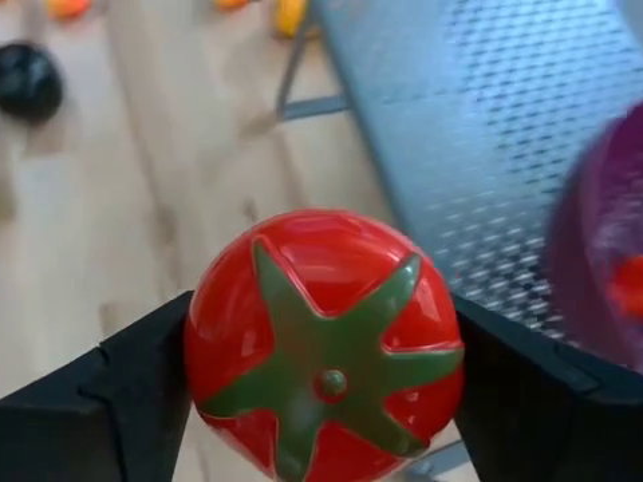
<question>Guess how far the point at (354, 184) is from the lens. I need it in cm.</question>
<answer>38</answer>
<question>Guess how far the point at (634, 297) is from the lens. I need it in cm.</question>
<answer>21</answer>
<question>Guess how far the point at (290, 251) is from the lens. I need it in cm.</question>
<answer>8</answer>
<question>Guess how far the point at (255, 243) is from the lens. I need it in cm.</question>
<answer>8</answer>
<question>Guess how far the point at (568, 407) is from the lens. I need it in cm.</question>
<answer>6</answer>
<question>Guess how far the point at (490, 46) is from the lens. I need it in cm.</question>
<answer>28</answer>
